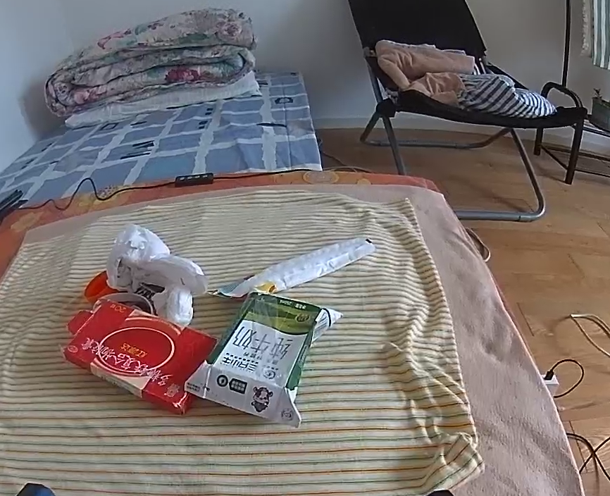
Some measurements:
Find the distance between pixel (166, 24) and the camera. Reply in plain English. In this image, the depth of pixel (166, 24) is roughly 126.1 centimeters.
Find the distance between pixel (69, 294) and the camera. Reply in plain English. In this image, the depth of pixel (69, 294) is roughly 48.2 centimeters.
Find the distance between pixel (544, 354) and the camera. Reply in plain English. In this image, the depth of pixel (544, 354) is roughly 82.2 centimeters.
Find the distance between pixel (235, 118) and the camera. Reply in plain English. In this image, the depth of pixel (235, 118) is roughly 118.6 centimeters.
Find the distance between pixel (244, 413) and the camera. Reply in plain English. In this image, the depth of pixel (244, 413) is roughly 34.0 centimeters.
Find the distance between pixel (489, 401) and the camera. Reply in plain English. In this image, the depth of pixel (489, 401) is roughly 35.6 centimeters.
